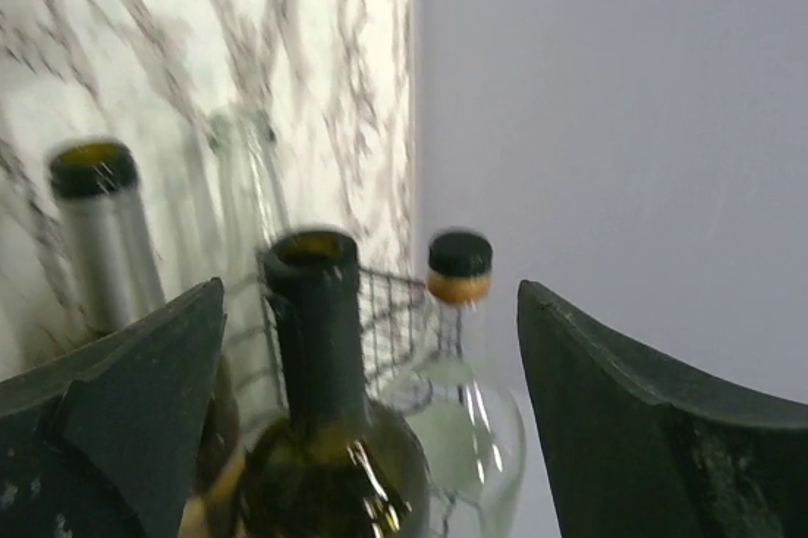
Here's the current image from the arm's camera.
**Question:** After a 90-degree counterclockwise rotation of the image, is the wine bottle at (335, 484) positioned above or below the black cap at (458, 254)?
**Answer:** Below.

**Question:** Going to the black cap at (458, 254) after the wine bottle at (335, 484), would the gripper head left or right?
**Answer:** Right.

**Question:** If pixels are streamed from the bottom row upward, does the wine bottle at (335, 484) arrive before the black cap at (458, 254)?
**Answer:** Yes.

